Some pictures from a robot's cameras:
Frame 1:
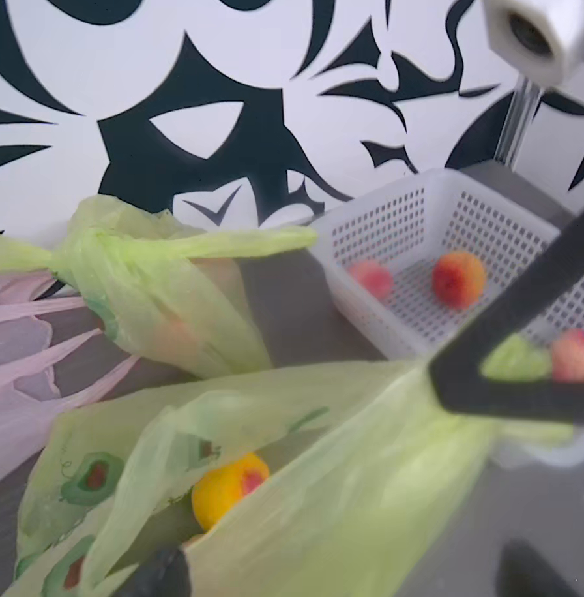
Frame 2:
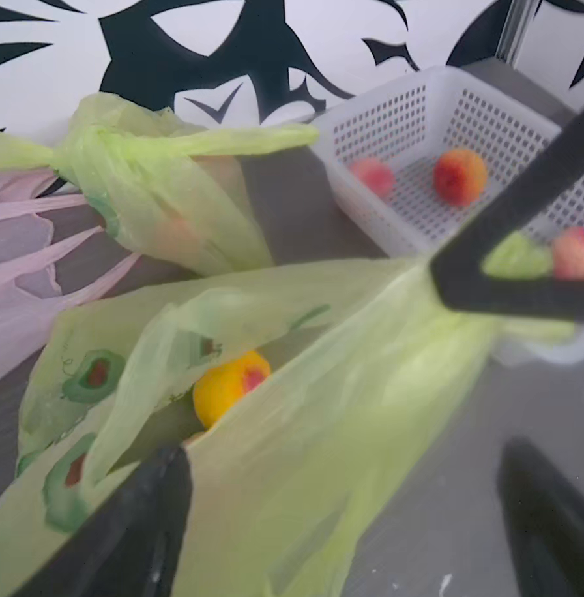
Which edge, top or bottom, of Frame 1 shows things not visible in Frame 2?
top
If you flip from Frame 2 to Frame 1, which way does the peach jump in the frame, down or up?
down
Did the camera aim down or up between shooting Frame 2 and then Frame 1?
up
